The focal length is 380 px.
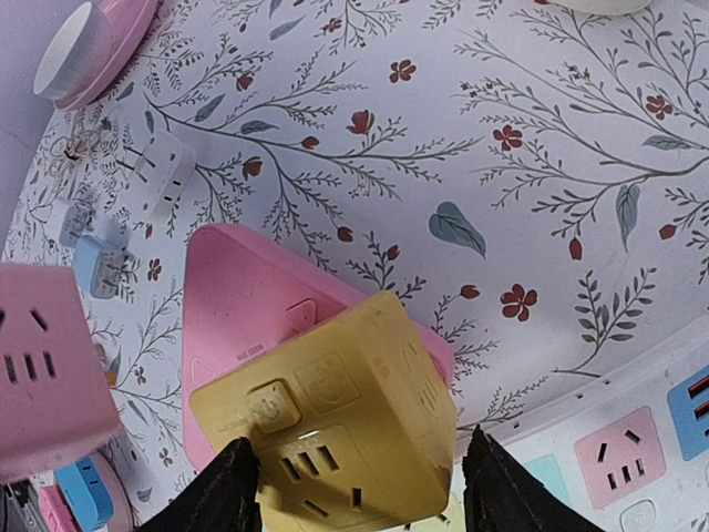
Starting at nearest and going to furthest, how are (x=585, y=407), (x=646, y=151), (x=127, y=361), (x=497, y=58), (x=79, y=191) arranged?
1. (x=585, y=407)
2. (x=646, y=151)
3. (x=497, y=58)
4. (x=127, y=361)
5. (x=79, y=191)

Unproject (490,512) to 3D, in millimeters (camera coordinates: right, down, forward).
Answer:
(32, 60, 74)

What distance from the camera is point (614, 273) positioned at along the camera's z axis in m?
0.145

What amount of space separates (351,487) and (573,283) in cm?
12.8

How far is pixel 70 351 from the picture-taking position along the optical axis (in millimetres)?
85

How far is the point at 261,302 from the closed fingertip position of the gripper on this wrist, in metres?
0.086

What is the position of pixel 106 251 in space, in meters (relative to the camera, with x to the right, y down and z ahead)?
(-0.189, -0.010, 0.244)

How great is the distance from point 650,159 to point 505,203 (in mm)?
82

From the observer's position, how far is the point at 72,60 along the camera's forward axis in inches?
10.54

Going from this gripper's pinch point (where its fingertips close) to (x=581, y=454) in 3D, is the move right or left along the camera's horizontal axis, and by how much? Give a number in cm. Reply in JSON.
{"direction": "right", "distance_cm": 8.4}

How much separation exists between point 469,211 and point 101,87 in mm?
386

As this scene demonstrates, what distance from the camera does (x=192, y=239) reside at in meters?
0.169

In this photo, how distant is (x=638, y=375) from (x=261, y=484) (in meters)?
0.138

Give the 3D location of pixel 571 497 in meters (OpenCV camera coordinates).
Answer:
(0.084, 0.091, 0.111)

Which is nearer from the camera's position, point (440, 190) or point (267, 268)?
point (267, 268)

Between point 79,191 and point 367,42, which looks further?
point 79,191

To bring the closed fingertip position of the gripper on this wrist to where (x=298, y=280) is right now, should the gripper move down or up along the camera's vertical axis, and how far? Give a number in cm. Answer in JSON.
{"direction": "up", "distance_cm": 4.5}

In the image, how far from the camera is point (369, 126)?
0.655 ft

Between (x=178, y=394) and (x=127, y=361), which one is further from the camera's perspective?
(x=127, y=361)

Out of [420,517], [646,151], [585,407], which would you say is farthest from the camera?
[646,151]

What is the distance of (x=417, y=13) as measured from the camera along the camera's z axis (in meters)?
0.201

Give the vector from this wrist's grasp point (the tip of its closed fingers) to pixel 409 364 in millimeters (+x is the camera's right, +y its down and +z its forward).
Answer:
(14, -23, 13)

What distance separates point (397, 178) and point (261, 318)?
9.6 cm

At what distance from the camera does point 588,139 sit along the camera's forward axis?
0.511 feet

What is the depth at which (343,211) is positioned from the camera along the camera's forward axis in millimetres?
197

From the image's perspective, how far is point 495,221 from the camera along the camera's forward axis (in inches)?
6.63

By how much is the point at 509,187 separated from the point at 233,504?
0.550 feet
